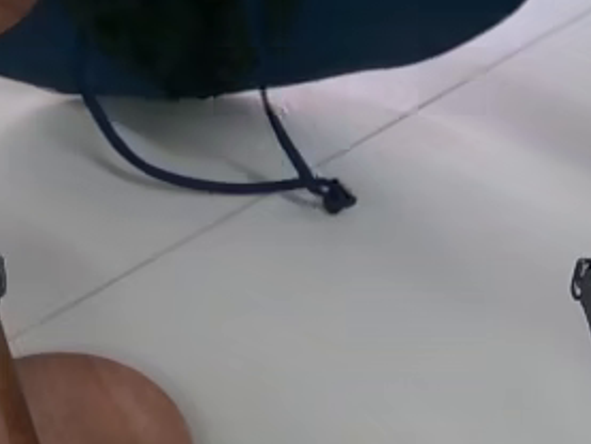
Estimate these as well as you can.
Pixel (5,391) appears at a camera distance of 306mm.
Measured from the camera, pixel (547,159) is 531mm away.
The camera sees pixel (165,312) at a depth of 422mm.
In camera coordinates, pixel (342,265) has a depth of 451mm.
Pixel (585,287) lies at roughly 108mm from the camera.
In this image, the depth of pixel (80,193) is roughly 492mm.
